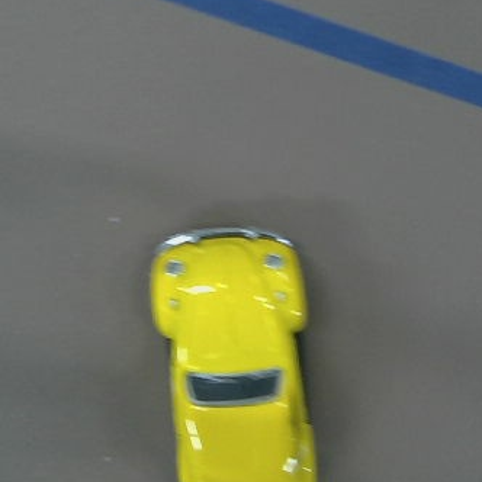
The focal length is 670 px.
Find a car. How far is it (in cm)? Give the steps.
Pixel: (228, 302)
Edge pixels: (170, 377), (299, 370)
Span in pixels = sqrt((299 - 170)^2 + (377 - 370)^2) = 129 px
True span: about 4.0 cm
Distance from the camera = focal length * true span / span in pixels = 670 * 4.0 / 129 = 20.8 cm
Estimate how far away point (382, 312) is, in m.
0.23
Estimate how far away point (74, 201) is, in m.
0.22
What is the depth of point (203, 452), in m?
0.21
